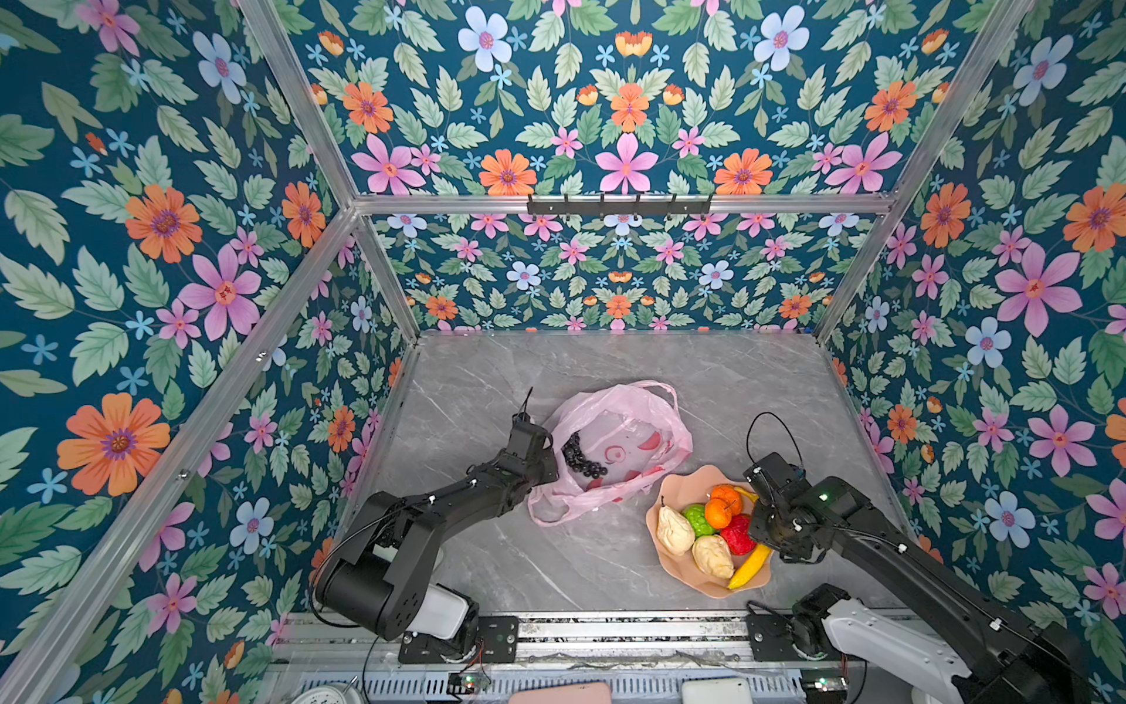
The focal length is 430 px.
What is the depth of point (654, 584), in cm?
82.0
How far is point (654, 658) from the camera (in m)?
0.745
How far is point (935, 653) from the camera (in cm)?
50.6
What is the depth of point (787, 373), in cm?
114.5
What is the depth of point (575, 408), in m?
0.949
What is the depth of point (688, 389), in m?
1.111
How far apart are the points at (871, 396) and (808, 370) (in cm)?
15.7
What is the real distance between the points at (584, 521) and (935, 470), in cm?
72.6
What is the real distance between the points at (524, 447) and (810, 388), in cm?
78.6
